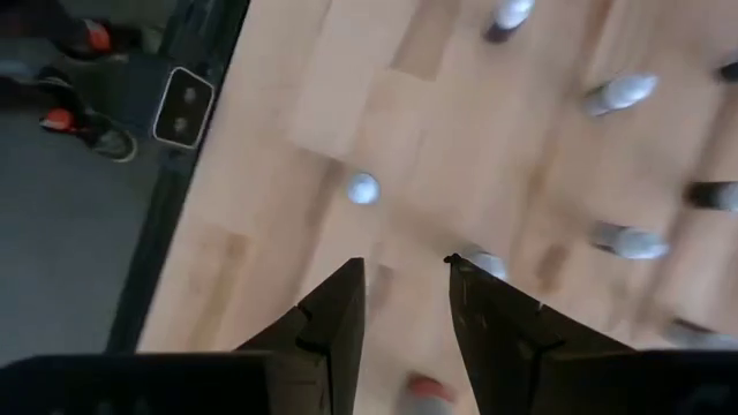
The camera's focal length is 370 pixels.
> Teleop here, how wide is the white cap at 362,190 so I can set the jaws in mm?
19
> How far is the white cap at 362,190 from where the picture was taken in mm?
219
